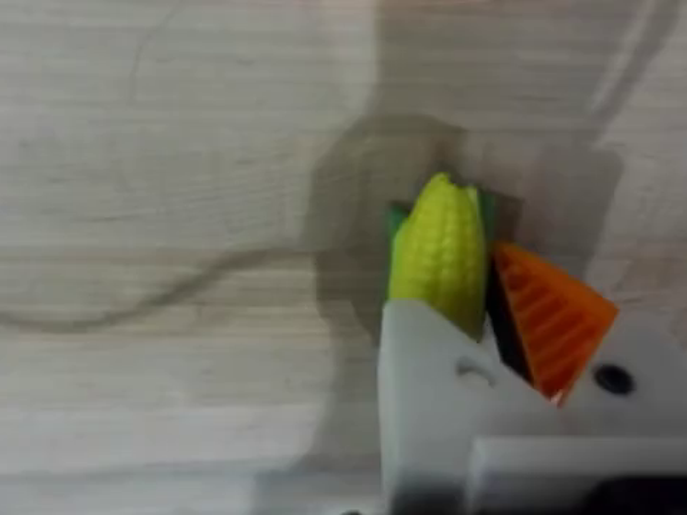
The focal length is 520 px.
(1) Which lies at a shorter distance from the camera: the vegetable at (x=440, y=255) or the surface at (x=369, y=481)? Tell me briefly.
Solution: Going with the vegetable at (x=440, y=255).
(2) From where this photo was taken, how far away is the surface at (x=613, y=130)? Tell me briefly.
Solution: It's 17.1 centimeters away.
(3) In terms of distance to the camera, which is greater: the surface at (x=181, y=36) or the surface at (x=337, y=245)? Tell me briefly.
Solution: I'd go with the surface at (x=337, y=245).
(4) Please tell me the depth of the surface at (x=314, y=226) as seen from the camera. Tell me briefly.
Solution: I'd estimate 18.0 centimeters.
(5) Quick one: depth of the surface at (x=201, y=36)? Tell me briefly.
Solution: About 14.8 centimeters.
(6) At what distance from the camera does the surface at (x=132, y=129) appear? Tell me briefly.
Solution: Roughly 15.9 centimeters.
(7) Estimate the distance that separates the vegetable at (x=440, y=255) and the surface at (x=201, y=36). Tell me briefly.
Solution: Best guess: 9.7 centimeters.
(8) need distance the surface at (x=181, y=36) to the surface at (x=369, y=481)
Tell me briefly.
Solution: Roughly 20.7 centimeters in a straight line.
